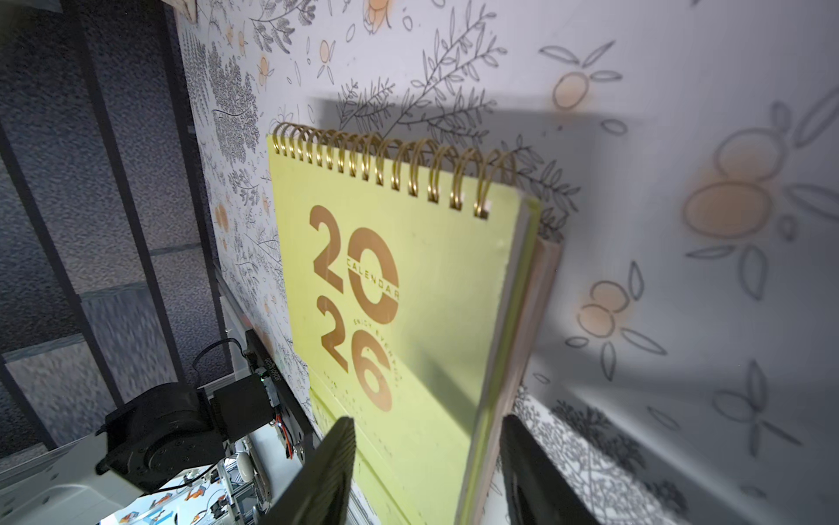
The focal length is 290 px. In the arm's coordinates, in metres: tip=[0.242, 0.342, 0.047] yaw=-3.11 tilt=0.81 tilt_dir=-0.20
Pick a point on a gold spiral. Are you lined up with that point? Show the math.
Gold spiral: at (395, 178)
Where the gripper would land if lowered vertically: (443, 417)
Gap right in the picture: about -0.019 m
Gap up in the picture: about 0.074 m
Picture right, in the arm's axes = (cos(yaw), sin(yaw)) = (cos(-3.11), sin(-3.11)) = (-1.000, -0.032)
Picture up, in the arm's axes = (-sin(yaw), cos(yaw)) = (0.032, -1.000)
Move = gap right * picture right + gap up * picture up = -0.019 * (-1.000, -0.032) + 0.074 * (0.032, -1.000) = (0.021, -0.073) m
Target = tip + move = (0.242, 0.342) + (0.021, -0.073) = (0.263, 0.269) m
Distance to move = sqrt(0.021^2 + (-0.073)^2) = 0.076 m
Lined up (within 0.02 m)? 0.076 >= 0.02, so no
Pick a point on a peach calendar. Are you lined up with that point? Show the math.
Peach calendar: at (531, 345)
Where the gripper would land if lowered vertically: (443, 417)
Gap right in the picture: about 0.016 m
Gap up in the picture: about 0.023 m
Picture right, in the arm's axes = (cos(yaw), sin(yaw)) = (cos(-3.11), sin(-3.11)) = (-1.000, -0.032)
Picture up, in the arm's axes = (-sin(yaw), cos(yaw)) = (0.032, -1.000)
Move = gap right * picture right + gap up * picture up = 0.016 * (-1.000, -0.032) + 0.023 * (0.032, -1.000) = (-0.015, -0.024) m
Target = tip + move = (0.242, 0.342) + (-0.015, -0.024) = (0.227, 0.318) m
Distance to move = sqrt((-0.015)^2 + (-0.024)^2) = 0.028 m
Lined up (within 0.02 m)? 0.028 >= 0.02, so no
